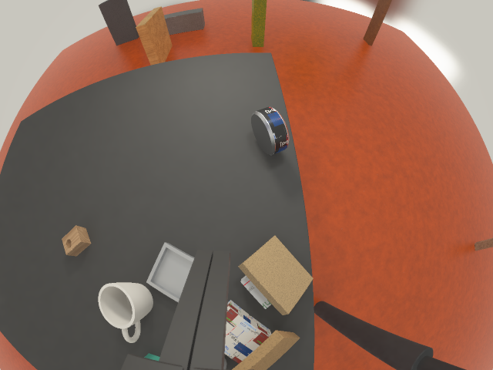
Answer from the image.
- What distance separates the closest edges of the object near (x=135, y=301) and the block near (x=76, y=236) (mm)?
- about 124 millimetres
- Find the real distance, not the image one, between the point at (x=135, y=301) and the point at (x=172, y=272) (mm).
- about 85 millimetres
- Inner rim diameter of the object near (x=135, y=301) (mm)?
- about 64 millimetres
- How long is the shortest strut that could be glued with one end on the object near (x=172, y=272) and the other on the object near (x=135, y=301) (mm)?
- about 13 millimetres
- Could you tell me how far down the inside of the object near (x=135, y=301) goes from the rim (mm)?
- about 71 millimetres
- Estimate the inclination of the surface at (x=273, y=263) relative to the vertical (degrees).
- about 56 deg
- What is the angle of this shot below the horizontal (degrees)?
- about 69 deg
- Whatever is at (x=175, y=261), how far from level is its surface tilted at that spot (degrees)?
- about 0 deg
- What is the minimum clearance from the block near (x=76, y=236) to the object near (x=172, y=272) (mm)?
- about 165 millimetres
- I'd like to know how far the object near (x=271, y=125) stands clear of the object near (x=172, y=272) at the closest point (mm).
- about 218 millimetres
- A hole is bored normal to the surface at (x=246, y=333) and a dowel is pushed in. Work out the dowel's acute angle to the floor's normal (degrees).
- about 0 deg
